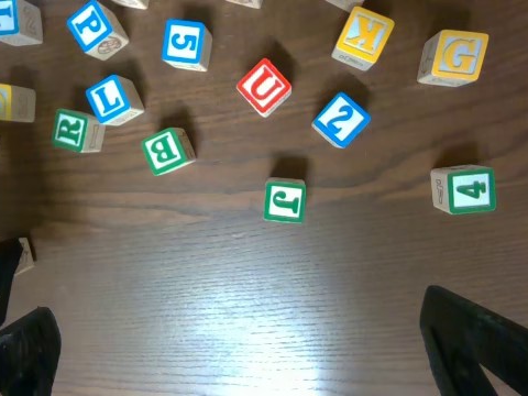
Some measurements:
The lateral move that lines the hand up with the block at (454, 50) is 15 cm right.
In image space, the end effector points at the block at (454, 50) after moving up.
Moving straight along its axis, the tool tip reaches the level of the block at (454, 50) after 18 cm.
